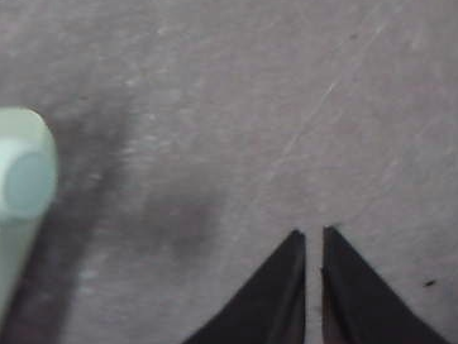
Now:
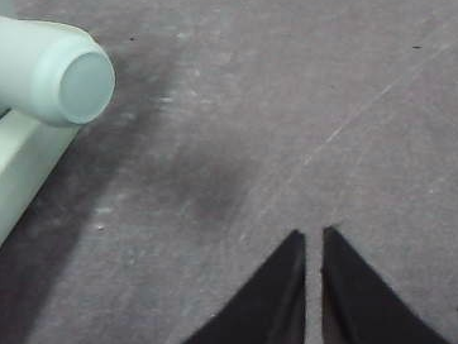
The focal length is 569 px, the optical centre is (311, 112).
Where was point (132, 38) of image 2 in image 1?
[83, 97]
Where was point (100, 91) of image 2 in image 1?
[42, 184]
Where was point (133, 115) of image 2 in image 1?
[99, 175]
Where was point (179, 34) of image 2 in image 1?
[127, 82]
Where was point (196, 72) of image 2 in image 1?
[151, 116]
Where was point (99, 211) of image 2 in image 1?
[84, 277]
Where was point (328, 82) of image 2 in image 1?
[275, 94]
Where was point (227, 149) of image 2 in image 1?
[192, 186]
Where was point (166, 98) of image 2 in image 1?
[127, 149]
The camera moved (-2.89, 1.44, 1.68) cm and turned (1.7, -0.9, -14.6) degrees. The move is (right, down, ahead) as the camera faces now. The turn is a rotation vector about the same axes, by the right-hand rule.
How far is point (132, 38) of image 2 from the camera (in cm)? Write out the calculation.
Same point in image 1: (83, 97)
Lens distortion: small
With the camera's turn undone = (83, 97) rotated by (-1.7, 0.9, 14.6) degrees = (103, 58)
Parallax in x = 103 - 132 = -29 px
Pixels from centre = 103 - 311 = -208 px
Depth = (focal length · move right - pixels from centre · move ahead) / parallax = (569 · (-2.89) - (-208) · 1.68) / (-29) = (-1644.41 - (-349.44)) / (-29) = -1294.97 / (-29) = 44.7 cm
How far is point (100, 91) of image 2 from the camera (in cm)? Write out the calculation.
Same point in image 1: (42, 184)
Lens distortion: small
With the camera's turn undone = (42, 184) rotated by (-1.7, 0.9, 14.6) degrees = (41, 132)
Parallax in x = 41 - 100 = -59 px
Pixels from centre = 41 - 311 = -270 px
Depth = (focal length · move right - pixels from centre · move ahead) / parallax = (569 · (-2.89) - (-270) · 1.68) / (-59) = (-1644.41 - (-453.6)) / (-59) = -1190.81 / (-59) = 20.2 cm
